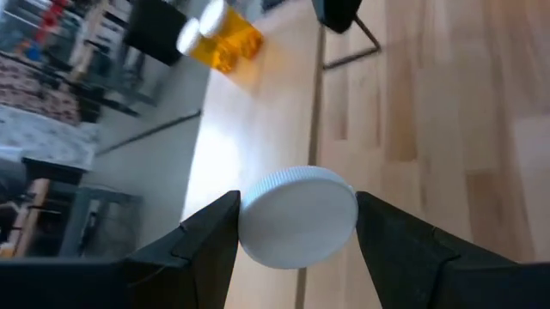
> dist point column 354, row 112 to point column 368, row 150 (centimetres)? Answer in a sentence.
The segment joining point column 354, row 112 and point column 368, row 150 has a length of 6.5 centimetres.
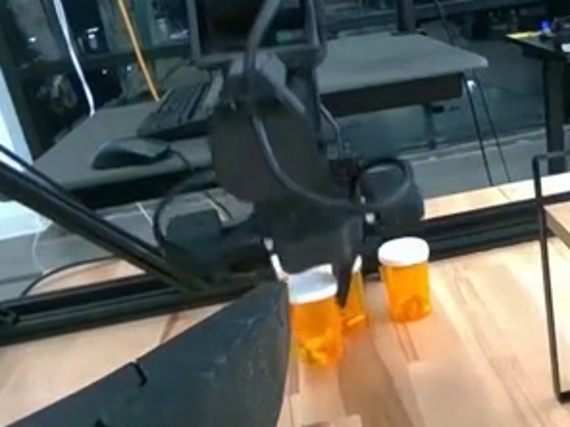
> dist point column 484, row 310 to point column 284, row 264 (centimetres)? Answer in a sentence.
The segment joining point column 484, row 310 and point column 284, row 264 has a length of 22.0 centimetres.
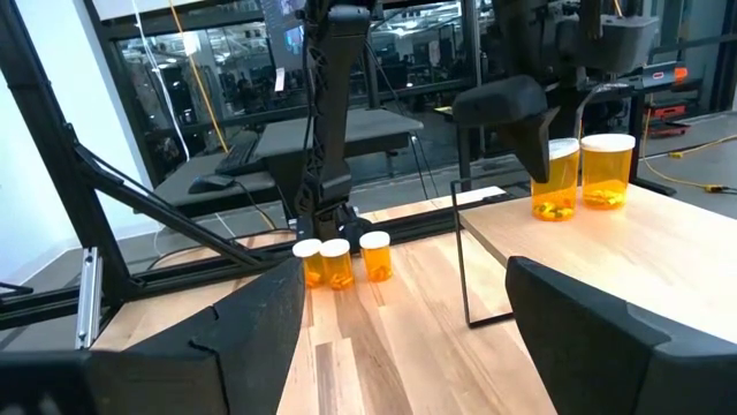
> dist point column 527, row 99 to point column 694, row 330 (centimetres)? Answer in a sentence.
The segment joining point column 527, row 99 and point column 694, row 330 has a length of 27.5 centimetres.
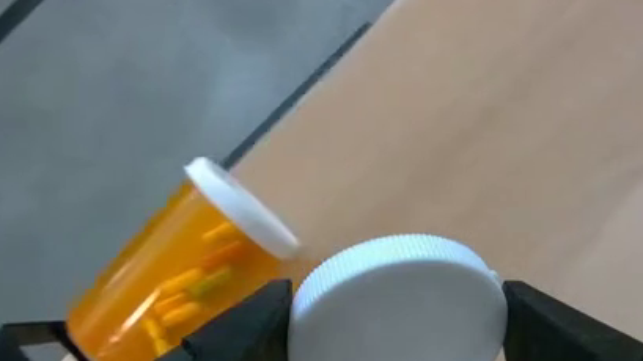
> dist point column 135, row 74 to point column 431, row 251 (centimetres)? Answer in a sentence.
The segment joining point column 135, row 74 and point column 431, row 251 has a length of 142.3 centimetres.
